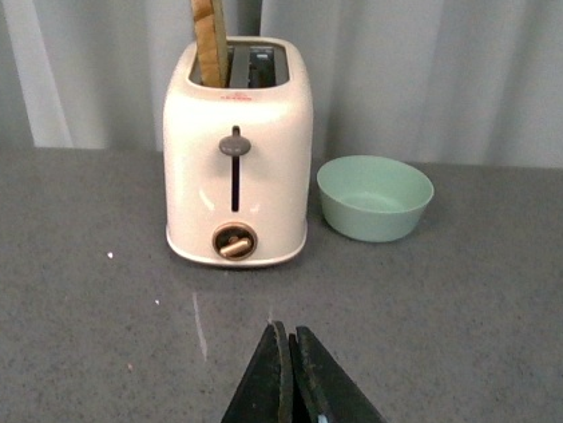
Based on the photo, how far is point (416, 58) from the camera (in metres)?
0.650

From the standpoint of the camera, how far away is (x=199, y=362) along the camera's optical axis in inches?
15.83

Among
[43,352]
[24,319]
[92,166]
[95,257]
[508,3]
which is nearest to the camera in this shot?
[43,352]

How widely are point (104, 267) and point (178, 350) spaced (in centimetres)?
13.5

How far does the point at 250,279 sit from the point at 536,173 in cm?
44.4

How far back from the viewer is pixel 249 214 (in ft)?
1.486

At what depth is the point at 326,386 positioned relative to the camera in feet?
0.261

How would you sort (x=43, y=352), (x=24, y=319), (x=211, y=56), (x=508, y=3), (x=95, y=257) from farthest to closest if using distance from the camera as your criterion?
(x=508, y=3) → (x=95, y=257) → (x=211, y=56) → (x=24, y=319) → (x=43, y=352)

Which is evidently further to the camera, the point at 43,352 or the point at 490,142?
the point at 490,142

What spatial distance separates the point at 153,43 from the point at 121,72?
7.6 centimetres

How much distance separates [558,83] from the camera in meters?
0.675

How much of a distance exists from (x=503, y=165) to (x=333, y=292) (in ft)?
1.253

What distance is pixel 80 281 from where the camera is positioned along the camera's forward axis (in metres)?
0.477

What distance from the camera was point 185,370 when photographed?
0.393 meters

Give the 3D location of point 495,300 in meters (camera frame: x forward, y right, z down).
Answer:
(0.489, 0.190, 0.080)

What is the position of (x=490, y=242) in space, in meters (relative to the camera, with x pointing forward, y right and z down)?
(0.572, 0.216, 0.033)

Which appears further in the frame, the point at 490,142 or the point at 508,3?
the point at 490,142

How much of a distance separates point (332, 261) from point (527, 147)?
0.360 m

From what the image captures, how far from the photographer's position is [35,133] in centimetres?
71.0

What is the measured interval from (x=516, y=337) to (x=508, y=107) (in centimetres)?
35.7

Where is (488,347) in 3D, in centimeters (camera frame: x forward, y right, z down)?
(43.8, 16.6, 10.9)

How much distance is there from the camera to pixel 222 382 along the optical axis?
1.269 ft

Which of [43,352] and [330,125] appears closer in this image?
[43,352]
